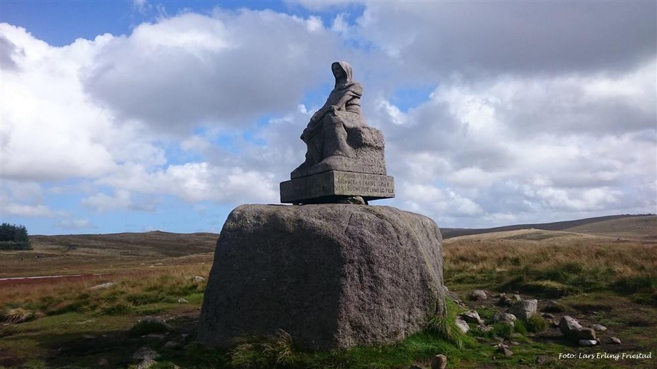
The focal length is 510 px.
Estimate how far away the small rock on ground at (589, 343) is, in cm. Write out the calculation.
Edges: (577, 342), (597, 343)
True span ≈ 28.6 cm
Span in the image = √((597 - 577)² + (343 - 342)²) = 20 px
Depth = focal length × true span / span in the image = 510 × 28.6 / 20 = 729.3 cm
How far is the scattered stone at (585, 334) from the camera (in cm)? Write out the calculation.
Edges: (576, 333), (595, 334)
True span ≈ 28.3 cm
Span in the image = √((595 - 576)² + (334 - 333)²) = 19 px
Depth = focal length × true span / span in the image = 510 × 28.3 / 19 = 759.6 cm
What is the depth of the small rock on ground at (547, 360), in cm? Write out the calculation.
Edges: (535, 360), (557, 359)
True span ≈ 27.9 cm
Span in the image = √((557 - 535)² + (360 - 359)²) = 22 px
Depth = focal length × true span / span in the image = 510 × 27.9 / 22 = 646.8 cm
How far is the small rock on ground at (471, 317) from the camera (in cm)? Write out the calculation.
Edges: (460, 316), (483, 320)
True span ≈ 40.9 cm
Span in the image = √((483 - 460)² + (320 - 316)²) = 23 px
Depth = focal length × true span / span in the image = 510 × 40.9 / 23 = 906.9 cm
